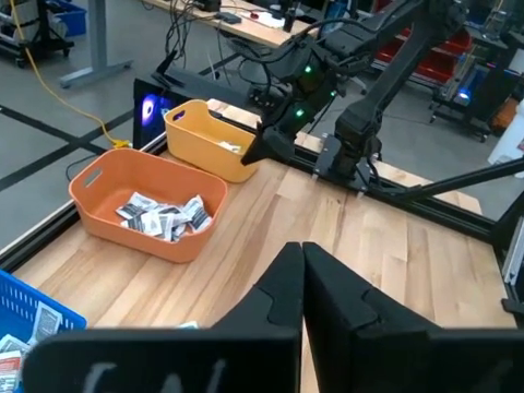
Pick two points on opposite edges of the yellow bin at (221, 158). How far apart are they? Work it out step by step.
Actual span ≈ 20.9 cm
Edges: (167, 113), (254, 172)
Span in pixels = sqrt((254 - 167)^2 + (172 - 113)^2) = 105 px
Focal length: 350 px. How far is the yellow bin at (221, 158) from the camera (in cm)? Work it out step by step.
Distance = focal length * actual span / span in pixels = 350 * 20.9 / 105 = 69.7 cm
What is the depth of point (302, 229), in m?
0.648
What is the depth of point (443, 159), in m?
3.077
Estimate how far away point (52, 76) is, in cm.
254.0
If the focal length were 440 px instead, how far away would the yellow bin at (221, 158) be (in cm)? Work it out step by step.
Distance = focal length * actual span / span in pixels = 440 * 20.9 / 105 = 87.6 cm
